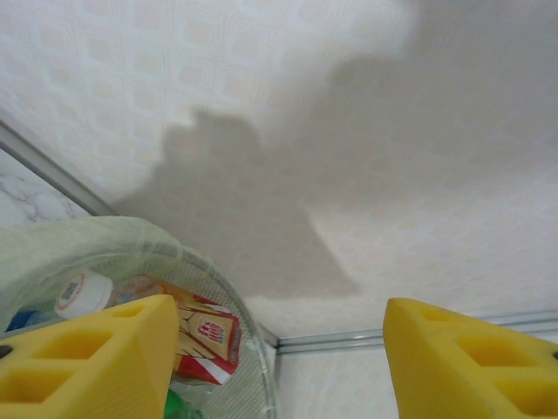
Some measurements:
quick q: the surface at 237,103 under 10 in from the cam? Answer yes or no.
No
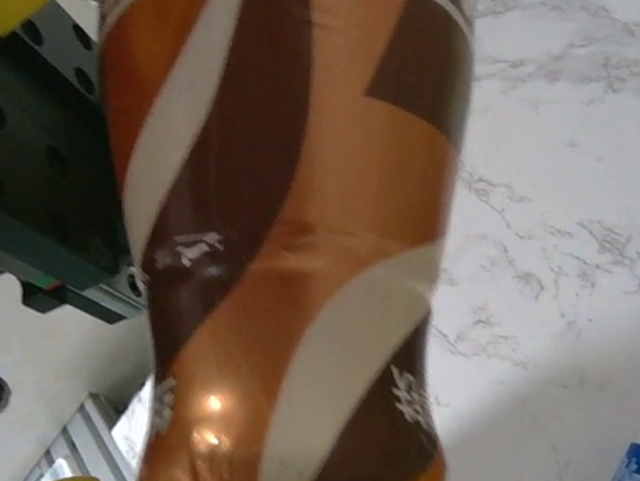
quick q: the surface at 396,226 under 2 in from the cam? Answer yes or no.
No
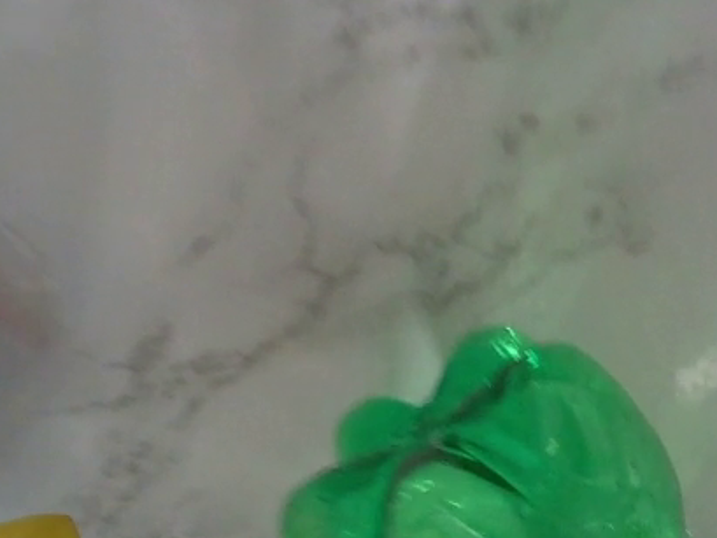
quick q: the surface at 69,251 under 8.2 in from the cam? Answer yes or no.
Yes
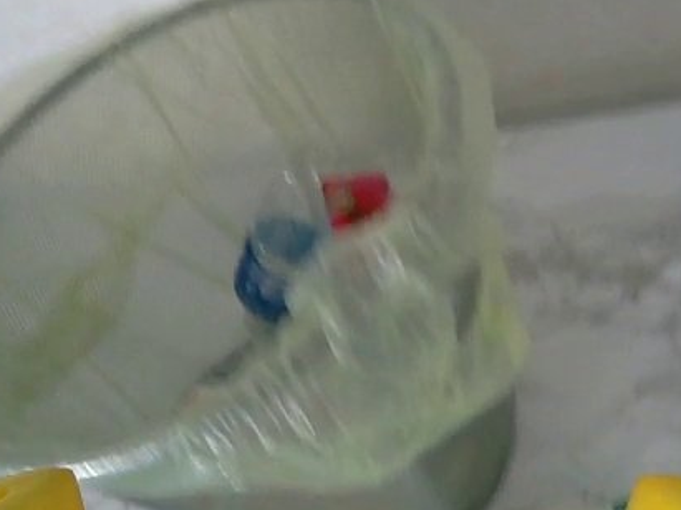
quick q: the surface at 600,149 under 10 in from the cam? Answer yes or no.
No
